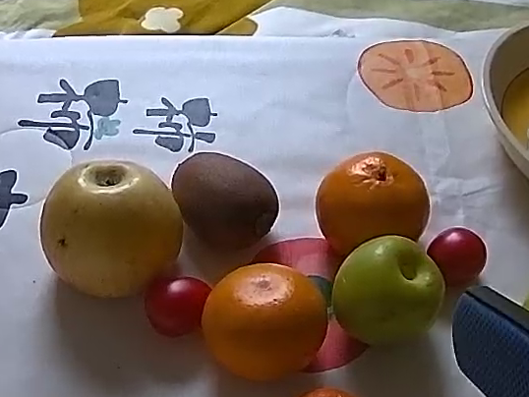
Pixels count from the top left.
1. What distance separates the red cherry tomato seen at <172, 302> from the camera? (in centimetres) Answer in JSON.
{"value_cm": 34.6}
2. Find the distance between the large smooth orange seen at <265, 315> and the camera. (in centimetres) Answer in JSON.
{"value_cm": 31.8}
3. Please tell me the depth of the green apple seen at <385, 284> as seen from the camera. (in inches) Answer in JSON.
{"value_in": 12.7}
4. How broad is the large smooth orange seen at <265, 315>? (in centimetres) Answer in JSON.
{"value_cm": 5.8}
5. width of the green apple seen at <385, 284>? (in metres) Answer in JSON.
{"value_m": 0.053}
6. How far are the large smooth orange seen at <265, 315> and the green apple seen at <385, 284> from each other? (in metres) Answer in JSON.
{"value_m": 0.057}
